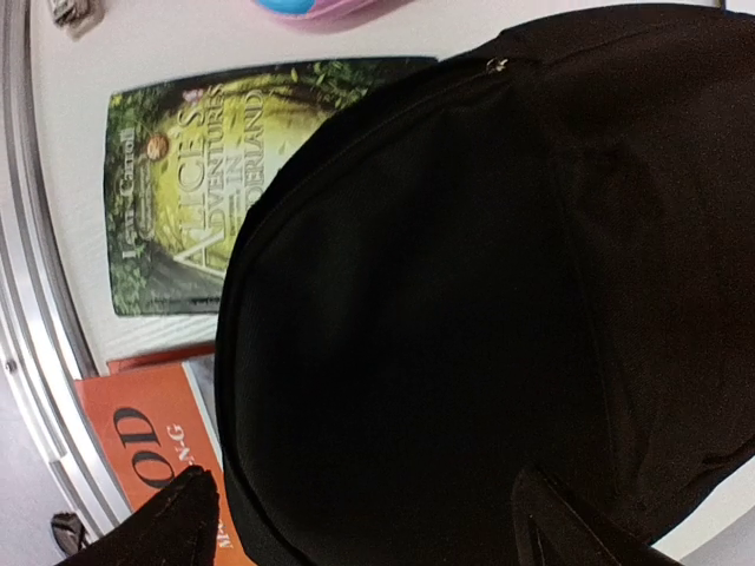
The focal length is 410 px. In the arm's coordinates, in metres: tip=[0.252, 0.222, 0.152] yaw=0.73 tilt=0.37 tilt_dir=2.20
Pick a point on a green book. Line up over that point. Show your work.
Green book: pixel (189, 177)
Where the gripper would land: (364, 359)
Error right in the picture ≈ -0.106 m
Error up in the picture ≈ 0.104 m
Picture right, in the arm's axes = (cos(yaw), sin(yaw)) = (cos(0.73), sin(0.73)) = (0.745, 0.667)
Picture up, in the arm's axes = (-sin(yaw), cos(yaw)) = (-0.667, 0.745)
Move = error right × picture right + error up × picture up = -0.106 × (0.745, 0.667) + 0.104 × (-0.667, 0.745) = (-0.148, 0.007) m
New position = tip + move = (0.252, 0.222) + (-0.148, 0.007) = (0.104, 0.229) m
Length of the move = √((-0.148)² + 0.007²) = 0.148 m
Already lined up (within 0.02 m)? 0.148 ≥ 0.02, so no
